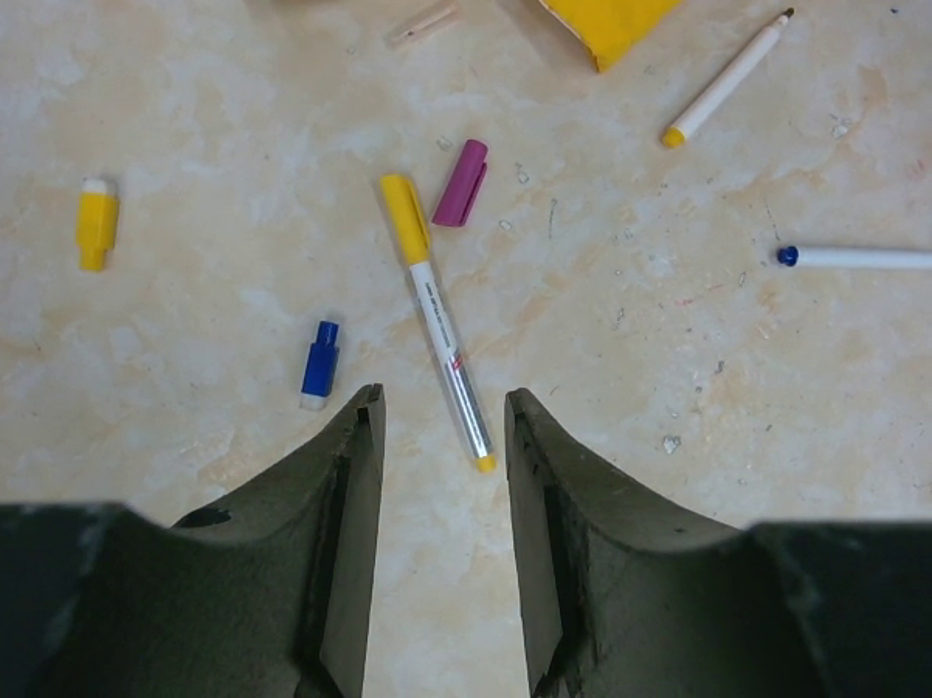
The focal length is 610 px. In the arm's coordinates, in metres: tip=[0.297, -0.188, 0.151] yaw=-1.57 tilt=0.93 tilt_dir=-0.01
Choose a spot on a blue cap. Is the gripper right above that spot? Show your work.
Blue cap: at (323, 355)
Spot straight below the gripper: (449, 385)
Offset right in the picture ≈ -0.056 m
Offset up in the picture ≈ 0.014 m
Picture right, in the arm's axes = (cos(yaw), sin(yaw)) = (cos(-1.57), sin(-1.57)) = (0.001, -1.000)
Picture up, in the arm's axes = (-sin(yaw), cos(yaw)) = (1.000, 0.001)
Move = offset right × picture right + offset up × picture up = -0.056 × (0.001, -1.000) + 0.014 × (1.000, 0.001) = (0.014, 0.056) m
Target = tip + move = (0.297, -0.188) + (0.014, 0.056) = (0.311, -0.132) m
Distance to move = √(0.014² + 0.056²) = 0.058 m
Lined up (within 0.02 m)? 0.058 ≥ 0.02, so no
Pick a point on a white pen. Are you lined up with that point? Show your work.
White pen: at (726, 81)
Spot straight below the gripper: (449, 385)
Offset right in the picture ≈ 0.129 m
Offset up in the picture ≈ 0.140 m
Picture right, in the arm's axes = (cos(yaw), sin(yaw)) = (cos(-1.57), sin(-1.57)) = (0.001, -1.000)
Picture up, in the arm's axes = (-sin(yaw), cos(yaw)) = (1.000, 0.001)
Move = offset right × picture right + offset up × picture up = 0.129 × (0.001, -1.000) + 0.140 × (1.000, 0.001) = (0.140, -0.129) m
Target = tip + move = (0.297, -0.188) + (0.140, -0.129) = (0.437, -0.317) m
Distance to move = √(0.140² + (-0.129)²) = 0.190 m
Lined up (within 0.02 m)? 0.190 ≥ 0.02, so no
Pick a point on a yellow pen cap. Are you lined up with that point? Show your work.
Yellow pen cap: at (399, 190)
Spot straight below the gripper: (449, 385)
Offset right in the picture ≈ -0.022 m
Offset up in the picture ≈ 0.088 m
Picture right, in the arm's axes = (cos(yaw), sin(yaw)) = (cos(-1.57), sin(-1.57)) = (0.001, -1.000)
Picture up, in the arm's axes = (-sin(yaw), cos(yaw)) = (1.000, 0.001)
Move = offset right × picture right + offset up × picture up = -0.022 × (0.001, -1.000) + 0.088 × (1.000, 0.001) = (0.088, 0.022) m
Target = tip + move = (0.297, -0.188) + (0.088, 0.022) = (0.385, -0.166) m
Distance to move = √(0.088² + 0.022²) = 0.091 m
Lined up (within 0.02 m)? 0.091 ≥ 0.02, so no
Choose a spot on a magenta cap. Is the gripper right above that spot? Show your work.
Magenta cap: at (469, 174)
Spot straight below the gripper: (449, 385)
Offset right in the picture ≈ 0.009 m
Offset up in the picture ≈ 0.095 m
Picture right, in the arm's axes = (cos(yaw), sin(yaw)) = (cos(-1.57), sin(-1.57)) = (0.001, -1.000)
Picture up, in the arm's axes = (-sin(yaw), cos(yaw)) = (1.000, 0.001)
Move = offset right × picture right + offset up × picture up = 0.009 × (0.001, -1.000) + 0.095 × (1.000, 0.001) = (0.095, -0.009) m
Target = tip + move = (0.297, -0.188) + (0.095, -0.009) = (0.392, -0.197) m
Distance to move = √(0.095² + (-0.009)²) = 0.095 m
Lined up (within 0.02 m)? 0.095 ≥ 0.02, so no
